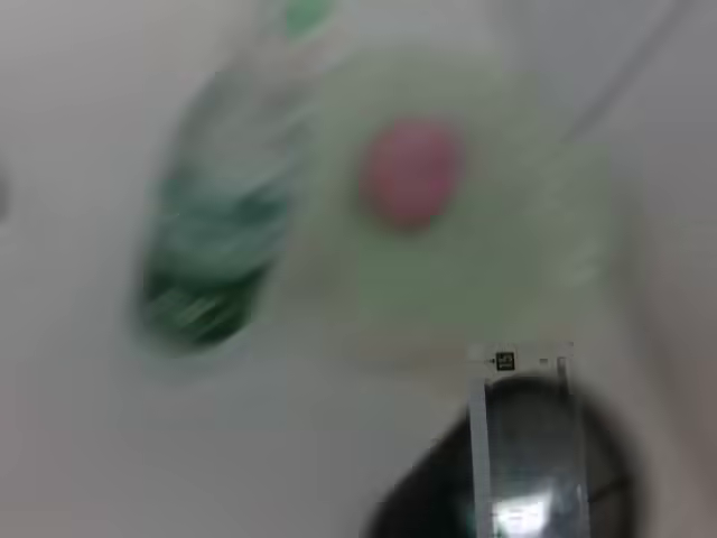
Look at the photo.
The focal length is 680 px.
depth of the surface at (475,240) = 0.430 metres
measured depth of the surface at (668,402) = 0.415 metres
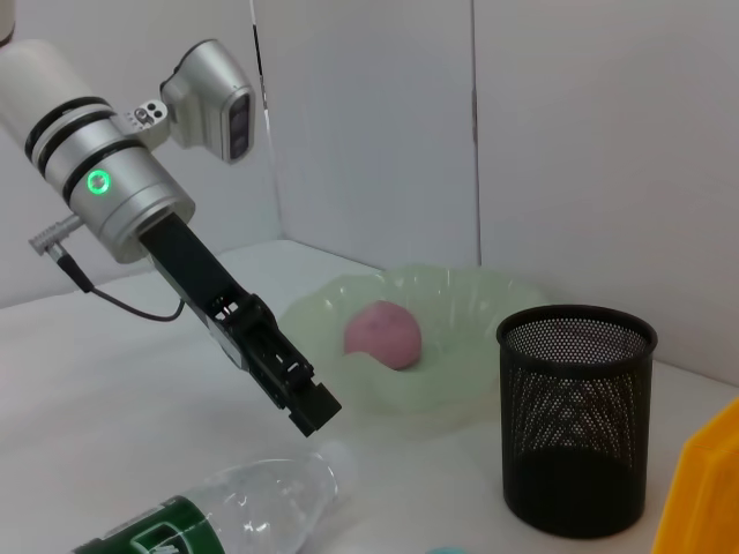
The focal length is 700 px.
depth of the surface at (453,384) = 0.509 metres
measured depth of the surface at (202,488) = 0.365 metres
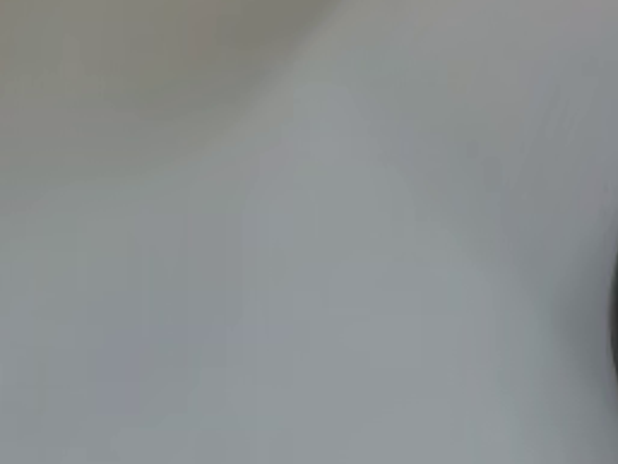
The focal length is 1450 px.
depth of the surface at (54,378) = 0.218 metres
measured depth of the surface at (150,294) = 0.222 metres
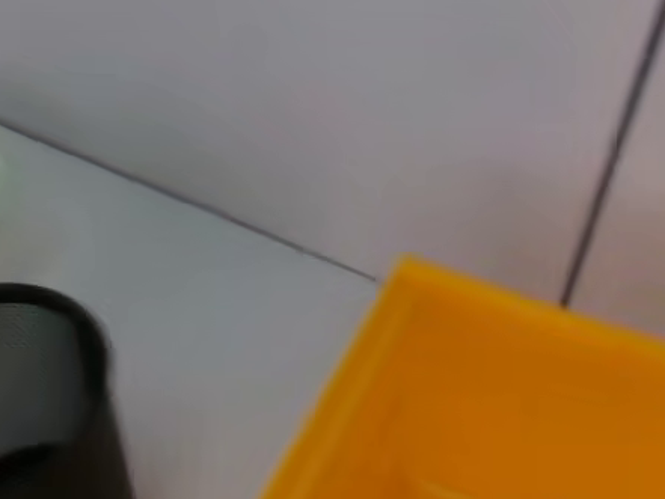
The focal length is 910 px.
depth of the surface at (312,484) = 0.264 metres
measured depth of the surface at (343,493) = 0.301 metres
